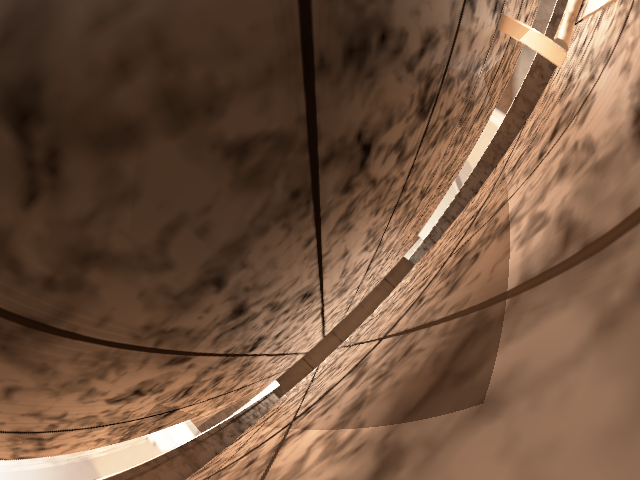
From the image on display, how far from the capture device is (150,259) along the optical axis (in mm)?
97

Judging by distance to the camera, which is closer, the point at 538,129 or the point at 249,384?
the point at 538,129

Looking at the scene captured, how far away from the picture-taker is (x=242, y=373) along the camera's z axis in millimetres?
466

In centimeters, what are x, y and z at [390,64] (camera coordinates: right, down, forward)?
(4.6, -11.3, 12.3)

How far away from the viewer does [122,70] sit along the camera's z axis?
1.57 inches

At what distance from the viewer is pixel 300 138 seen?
121mm

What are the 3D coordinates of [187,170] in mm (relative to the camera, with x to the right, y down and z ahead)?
(-53, -28, 84)

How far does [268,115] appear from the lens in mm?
95

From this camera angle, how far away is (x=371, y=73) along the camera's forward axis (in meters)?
0.119

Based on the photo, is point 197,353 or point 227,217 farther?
point 197,353

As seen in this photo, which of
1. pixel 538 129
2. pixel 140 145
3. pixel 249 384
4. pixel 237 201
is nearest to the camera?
pixel 140 145

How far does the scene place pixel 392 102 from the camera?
15.9 cm

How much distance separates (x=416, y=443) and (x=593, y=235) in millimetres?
92

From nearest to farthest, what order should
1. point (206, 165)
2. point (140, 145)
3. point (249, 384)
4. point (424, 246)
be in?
point (140, 145)
point (206, 165)
point (249, 384)
point (424, 246)

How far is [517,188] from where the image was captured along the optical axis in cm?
20.4

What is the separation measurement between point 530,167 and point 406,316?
0.825 feet

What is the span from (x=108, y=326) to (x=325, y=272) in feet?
0.961

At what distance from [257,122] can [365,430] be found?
0.516 ft

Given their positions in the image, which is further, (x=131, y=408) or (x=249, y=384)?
(x=249, y=384)

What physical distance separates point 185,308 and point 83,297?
7.9 cm

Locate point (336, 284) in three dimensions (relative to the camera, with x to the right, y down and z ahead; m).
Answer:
(0.034, 0.092, 0.496)

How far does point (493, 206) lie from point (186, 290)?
385mm

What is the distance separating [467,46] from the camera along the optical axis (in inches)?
6.73
